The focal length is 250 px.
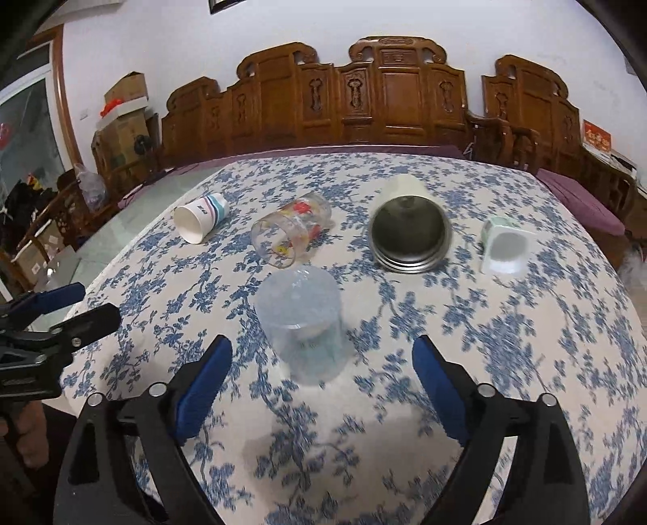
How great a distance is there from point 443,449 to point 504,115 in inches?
58.77

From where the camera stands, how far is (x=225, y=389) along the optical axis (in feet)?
0.614

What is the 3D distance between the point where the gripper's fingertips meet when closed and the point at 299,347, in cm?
2.5

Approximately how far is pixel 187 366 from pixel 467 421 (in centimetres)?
10.3

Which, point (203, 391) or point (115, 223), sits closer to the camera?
point (203, 391)

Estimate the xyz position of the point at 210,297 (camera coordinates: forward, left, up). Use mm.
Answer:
(278, 135, -30)

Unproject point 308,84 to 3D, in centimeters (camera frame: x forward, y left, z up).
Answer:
(109.7, 7.8, 105.1)

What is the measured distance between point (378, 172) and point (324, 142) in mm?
883

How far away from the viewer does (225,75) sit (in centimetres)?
117.1

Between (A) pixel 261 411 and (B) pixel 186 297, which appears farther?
(B) pixel 186 297

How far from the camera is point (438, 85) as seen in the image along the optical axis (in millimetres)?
905

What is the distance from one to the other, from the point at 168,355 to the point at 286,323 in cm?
17.2

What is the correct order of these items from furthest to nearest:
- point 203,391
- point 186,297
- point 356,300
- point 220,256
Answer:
point 220,256
point 186,297
point 356,300
point 203,391

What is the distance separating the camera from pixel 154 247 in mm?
394

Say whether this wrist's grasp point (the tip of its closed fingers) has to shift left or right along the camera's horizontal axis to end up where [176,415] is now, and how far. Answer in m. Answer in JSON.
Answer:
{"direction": "left", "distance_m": 0.049}

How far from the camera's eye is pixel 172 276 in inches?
12.56

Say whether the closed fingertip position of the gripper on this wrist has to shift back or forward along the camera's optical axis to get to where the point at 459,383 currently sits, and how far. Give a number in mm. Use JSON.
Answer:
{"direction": "back", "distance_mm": 56}

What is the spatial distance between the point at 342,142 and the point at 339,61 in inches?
19.86

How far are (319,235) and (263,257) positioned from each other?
0.085 m

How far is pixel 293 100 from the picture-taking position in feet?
3.825

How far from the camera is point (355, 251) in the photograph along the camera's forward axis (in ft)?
1.017

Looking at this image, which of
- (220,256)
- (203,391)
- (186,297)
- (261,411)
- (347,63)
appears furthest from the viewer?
(347,63)

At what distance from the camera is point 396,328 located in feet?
0.714

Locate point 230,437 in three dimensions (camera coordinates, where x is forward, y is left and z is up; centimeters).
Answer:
(15.4, 7.2, -13.0)

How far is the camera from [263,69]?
109.0 cm

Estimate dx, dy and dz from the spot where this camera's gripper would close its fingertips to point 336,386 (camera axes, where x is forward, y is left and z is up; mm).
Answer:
(54, -10, -55)

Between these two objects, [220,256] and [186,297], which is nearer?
[186,297]
